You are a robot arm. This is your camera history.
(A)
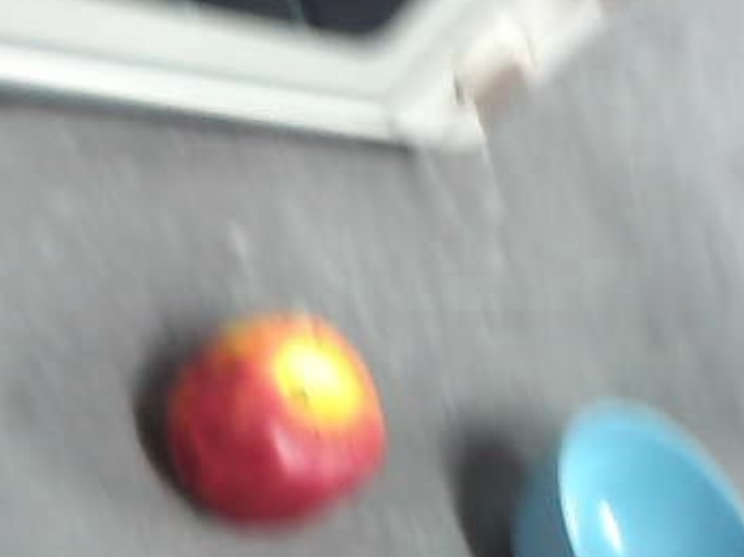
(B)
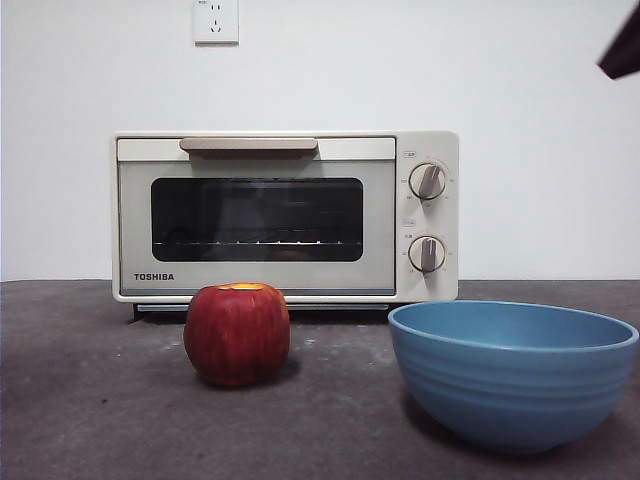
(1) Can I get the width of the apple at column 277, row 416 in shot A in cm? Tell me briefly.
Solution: Close to 7.8 cm.
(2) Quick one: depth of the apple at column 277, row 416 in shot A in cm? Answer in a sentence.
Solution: It's roughly 32.1 cm from the lens.
